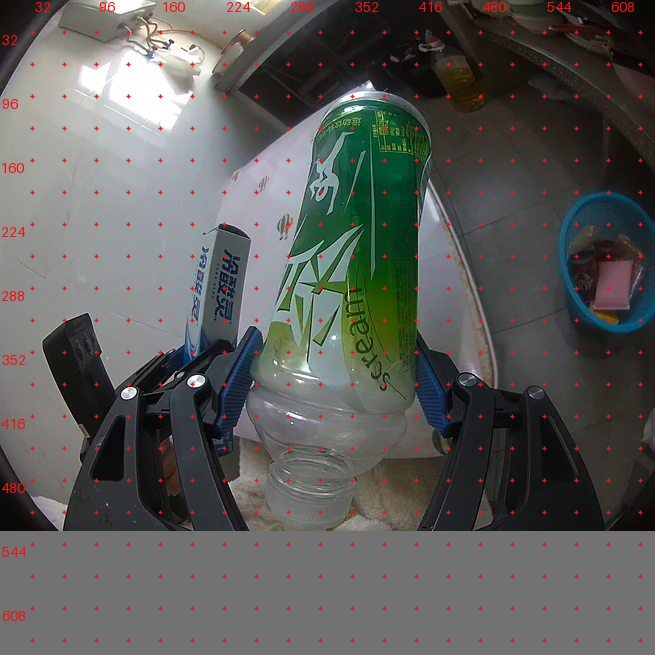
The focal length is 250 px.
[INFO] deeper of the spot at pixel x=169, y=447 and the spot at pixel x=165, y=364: the spot at pixel x=165, y=364
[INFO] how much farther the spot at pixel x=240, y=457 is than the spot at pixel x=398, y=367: 6 inches
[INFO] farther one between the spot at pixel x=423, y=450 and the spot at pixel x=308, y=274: the spot at pixel x=423, y=450
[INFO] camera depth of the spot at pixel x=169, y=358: 7 inches
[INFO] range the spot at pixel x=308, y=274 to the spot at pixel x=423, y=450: 5 inches
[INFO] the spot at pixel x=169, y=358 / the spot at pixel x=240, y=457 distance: 7 inches
